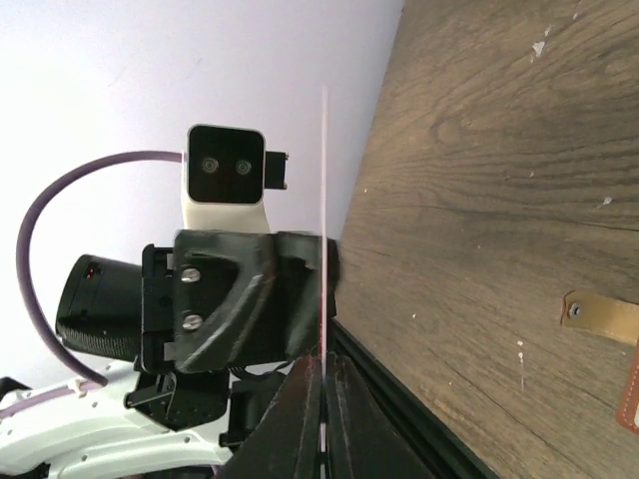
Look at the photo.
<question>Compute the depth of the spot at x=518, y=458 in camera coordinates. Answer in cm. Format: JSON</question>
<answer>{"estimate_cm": 25.4}</answer>
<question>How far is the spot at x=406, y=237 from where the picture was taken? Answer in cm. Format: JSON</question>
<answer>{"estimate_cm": 46.2}</answer>
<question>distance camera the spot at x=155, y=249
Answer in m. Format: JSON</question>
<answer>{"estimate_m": 0.201}</answer>
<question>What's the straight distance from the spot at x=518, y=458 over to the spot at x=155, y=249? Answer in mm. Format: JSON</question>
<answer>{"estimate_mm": 263}</answer>
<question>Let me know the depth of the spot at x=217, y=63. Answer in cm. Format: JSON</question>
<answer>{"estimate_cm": 65.0}</answer>
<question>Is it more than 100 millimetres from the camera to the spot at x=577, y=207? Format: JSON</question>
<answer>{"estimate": true}</answer>
